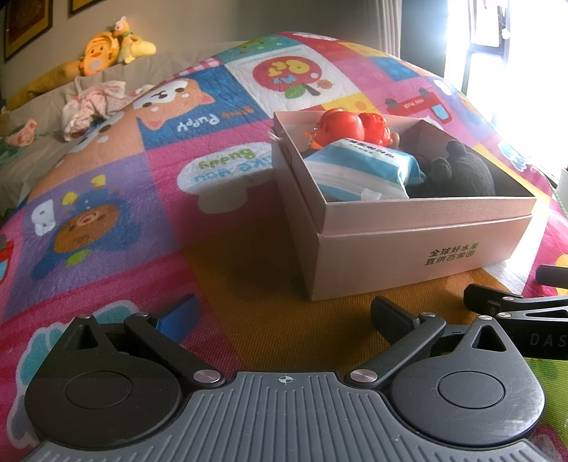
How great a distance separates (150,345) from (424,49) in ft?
4.263

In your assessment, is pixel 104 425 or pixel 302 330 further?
pixel 302 330

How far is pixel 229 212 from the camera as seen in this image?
0.232 meters

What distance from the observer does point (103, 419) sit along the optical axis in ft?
0.123

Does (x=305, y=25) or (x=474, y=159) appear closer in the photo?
(x=474, y=159)

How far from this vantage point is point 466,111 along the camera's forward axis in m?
0.445

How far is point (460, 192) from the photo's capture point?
6.47 inches

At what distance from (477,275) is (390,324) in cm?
11.9

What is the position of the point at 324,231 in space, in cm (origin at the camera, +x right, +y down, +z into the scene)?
(1.8, -0.2, 12.4)

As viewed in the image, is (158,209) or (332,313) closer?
(332,313)

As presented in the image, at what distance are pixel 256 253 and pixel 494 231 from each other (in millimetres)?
176

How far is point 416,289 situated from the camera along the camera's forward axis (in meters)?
0.161

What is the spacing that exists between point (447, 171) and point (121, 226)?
28.4cm

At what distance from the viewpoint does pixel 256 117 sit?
14.78 inches

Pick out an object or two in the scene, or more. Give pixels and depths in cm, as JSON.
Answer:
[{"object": "black plush toy", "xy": [458, 174], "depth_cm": 16.7}, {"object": "pink cardboard box", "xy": [408, 249], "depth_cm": 13.8}, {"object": "blue-and-white tissue pack", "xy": [359, 171], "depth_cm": 16.5}]

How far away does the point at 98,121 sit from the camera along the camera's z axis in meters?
0.816

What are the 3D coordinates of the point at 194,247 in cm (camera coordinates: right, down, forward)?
(-7.0, 1.0, 19.5)

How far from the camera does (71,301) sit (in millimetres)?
143
